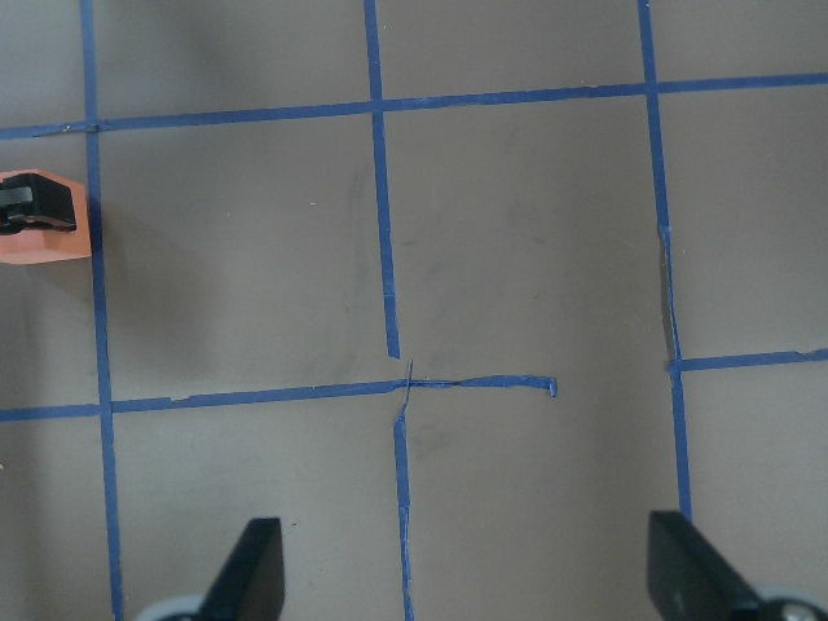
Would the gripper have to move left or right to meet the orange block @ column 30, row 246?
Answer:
left
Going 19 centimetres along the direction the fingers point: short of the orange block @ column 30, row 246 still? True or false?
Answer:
true
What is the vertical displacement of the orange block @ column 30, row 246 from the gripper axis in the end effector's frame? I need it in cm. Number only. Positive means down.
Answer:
-7.7
